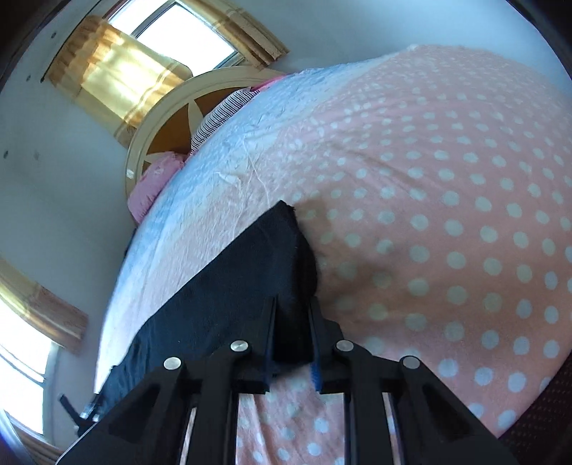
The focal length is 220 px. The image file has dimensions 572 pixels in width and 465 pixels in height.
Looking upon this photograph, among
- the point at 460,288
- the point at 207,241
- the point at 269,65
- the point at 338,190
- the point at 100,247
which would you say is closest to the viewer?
the point at 460,288

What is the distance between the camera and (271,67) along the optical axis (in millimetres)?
1397

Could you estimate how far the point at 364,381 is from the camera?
2.26 inches

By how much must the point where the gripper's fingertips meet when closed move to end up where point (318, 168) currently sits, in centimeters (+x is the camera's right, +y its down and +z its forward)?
(2.8, -11.1, 6.8)

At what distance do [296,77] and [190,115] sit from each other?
3.713 feet

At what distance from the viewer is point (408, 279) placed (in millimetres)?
95

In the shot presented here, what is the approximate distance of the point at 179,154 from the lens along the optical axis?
1.458m

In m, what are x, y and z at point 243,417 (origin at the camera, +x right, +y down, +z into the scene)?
(-0.033, 0.127, 0.124)

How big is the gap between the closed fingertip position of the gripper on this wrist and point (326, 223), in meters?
0.061

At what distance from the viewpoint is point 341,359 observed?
0.232 ft

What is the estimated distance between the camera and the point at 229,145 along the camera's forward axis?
64.4 centimetres

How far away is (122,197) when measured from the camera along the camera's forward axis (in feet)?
5.589

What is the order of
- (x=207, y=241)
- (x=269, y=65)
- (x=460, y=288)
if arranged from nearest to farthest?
(x=460, y=288), (x=207, y=241), (x=269, y=65)

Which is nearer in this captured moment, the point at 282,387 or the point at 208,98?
the point at 282,387

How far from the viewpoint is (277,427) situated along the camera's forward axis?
0.351 ft

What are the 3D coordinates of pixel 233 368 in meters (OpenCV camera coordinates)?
(-0.019, 0.042, 0.066)

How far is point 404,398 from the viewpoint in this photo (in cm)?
4.9

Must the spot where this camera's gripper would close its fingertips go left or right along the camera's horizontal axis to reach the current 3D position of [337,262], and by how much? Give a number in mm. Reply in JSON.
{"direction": "right", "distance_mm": 29}

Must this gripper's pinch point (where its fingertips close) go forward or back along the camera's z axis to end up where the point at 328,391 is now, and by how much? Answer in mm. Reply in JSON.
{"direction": "back", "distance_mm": 66}

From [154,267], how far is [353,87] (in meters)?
0.585

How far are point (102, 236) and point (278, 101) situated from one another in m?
2.408

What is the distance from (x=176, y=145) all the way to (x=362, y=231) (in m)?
1.972

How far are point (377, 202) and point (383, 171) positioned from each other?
2.9 cm

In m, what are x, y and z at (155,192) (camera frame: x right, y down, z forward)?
(-0.952, -0.388, 1.346)

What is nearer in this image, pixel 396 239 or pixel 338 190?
pixel 396 239

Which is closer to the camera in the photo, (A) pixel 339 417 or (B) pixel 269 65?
(A) pixel 339 417

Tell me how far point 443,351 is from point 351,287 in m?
0.061
